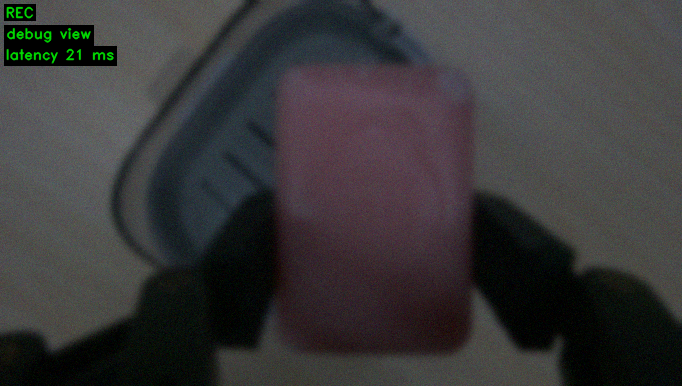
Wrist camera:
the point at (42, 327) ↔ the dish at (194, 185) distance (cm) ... 12.6
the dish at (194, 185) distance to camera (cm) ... 15.4
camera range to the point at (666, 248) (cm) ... 18.9
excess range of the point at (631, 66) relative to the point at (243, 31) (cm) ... 3.7
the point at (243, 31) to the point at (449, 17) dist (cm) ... 10.1
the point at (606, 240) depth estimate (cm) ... 18.8
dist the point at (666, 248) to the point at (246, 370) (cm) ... 23.9
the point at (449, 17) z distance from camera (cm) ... 17.2
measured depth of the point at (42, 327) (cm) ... 18.6
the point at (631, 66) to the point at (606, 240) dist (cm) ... 9.1
